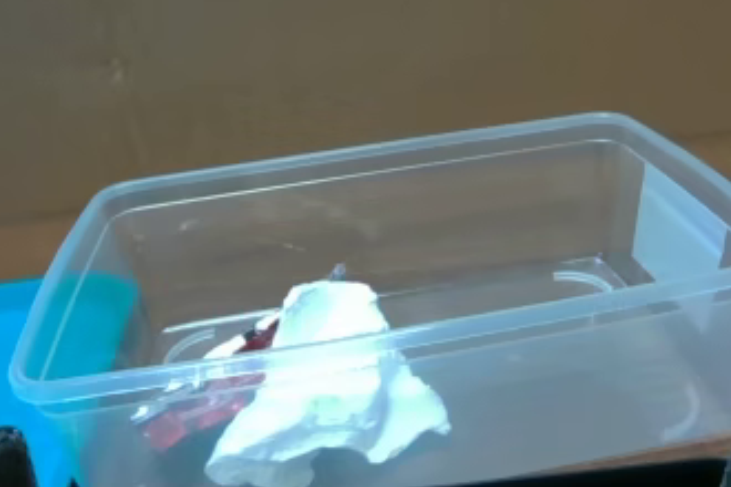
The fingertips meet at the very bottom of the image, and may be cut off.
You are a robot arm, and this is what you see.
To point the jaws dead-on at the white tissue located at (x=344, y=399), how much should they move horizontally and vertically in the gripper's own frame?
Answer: Left 0.5 in, then down 4.6 in
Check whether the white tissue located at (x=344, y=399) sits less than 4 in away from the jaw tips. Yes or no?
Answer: No
